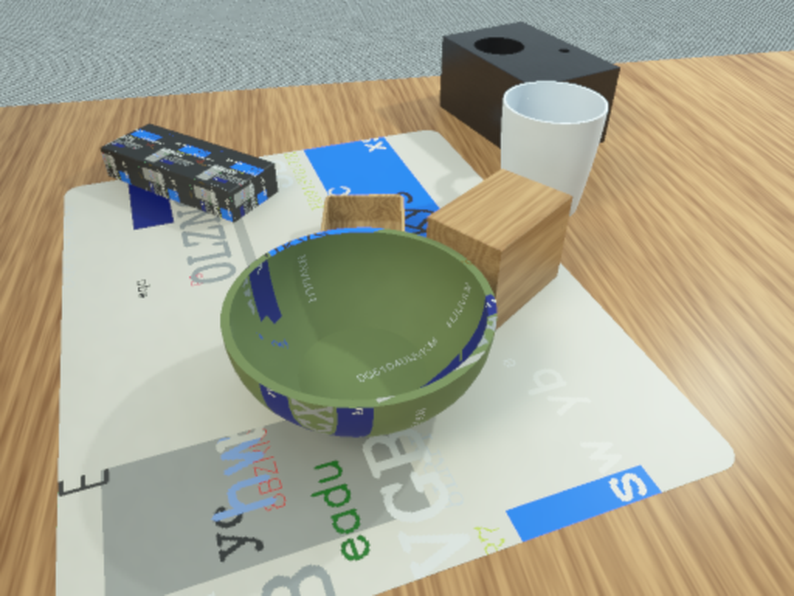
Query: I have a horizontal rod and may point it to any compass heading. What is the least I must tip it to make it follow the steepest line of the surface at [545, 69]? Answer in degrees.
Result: 0 degrees
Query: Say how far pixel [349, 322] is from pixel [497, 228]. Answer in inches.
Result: 4in
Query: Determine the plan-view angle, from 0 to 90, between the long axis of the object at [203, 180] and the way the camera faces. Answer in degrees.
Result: 60 degrees
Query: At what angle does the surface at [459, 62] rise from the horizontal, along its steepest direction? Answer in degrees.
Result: 90 degrees
